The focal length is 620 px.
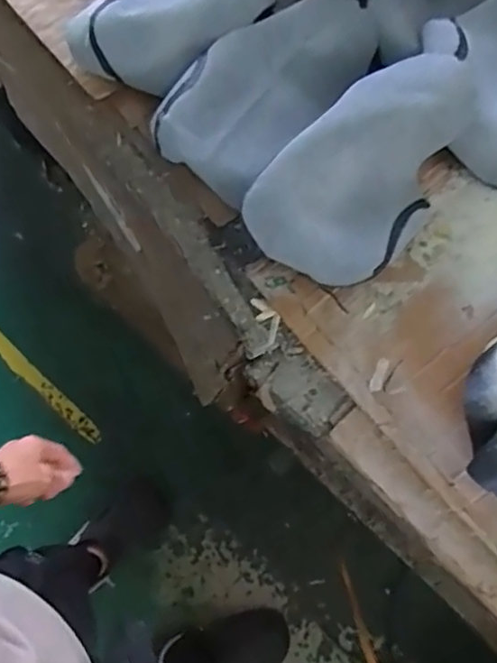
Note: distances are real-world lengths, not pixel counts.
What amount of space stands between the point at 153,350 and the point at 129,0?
833 mm

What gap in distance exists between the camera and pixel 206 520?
1380 millimetres

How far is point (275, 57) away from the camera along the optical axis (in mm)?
715

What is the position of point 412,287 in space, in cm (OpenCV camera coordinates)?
(18.4, -5.0, 70.2)

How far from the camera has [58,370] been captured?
4.681 feet

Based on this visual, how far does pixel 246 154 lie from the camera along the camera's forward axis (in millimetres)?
689

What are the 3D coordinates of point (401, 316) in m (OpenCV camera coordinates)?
(0.171, -0.017, 0.697)

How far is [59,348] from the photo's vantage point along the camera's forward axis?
4.698 ft

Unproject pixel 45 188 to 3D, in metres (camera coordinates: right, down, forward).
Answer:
(-0.502, -0.352, 1.512)

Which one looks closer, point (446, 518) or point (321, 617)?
point (446, 518)

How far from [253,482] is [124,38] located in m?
0.976

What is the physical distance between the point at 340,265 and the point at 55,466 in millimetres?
393

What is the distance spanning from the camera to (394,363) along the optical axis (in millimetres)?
690

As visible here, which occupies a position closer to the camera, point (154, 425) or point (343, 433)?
point (343, 433)

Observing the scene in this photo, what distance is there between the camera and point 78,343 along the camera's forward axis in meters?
1.431

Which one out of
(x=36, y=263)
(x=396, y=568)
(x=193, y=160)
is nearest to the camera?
(x=193, y=160)

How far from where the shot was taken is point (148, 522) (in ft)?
4.475

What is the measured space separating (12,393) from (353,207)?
1038 millimetres

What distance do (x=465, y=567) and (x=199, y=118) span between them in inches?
22.26

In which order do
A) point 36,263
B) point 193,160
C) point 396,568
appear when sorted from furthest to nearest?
point 36,263, point 396,568, point 193,160

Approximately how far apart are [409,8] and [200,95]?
0.256 m

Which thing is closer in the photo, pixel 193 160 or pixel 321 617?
pixel 193 160

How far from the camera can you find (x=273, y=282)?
2.290ft
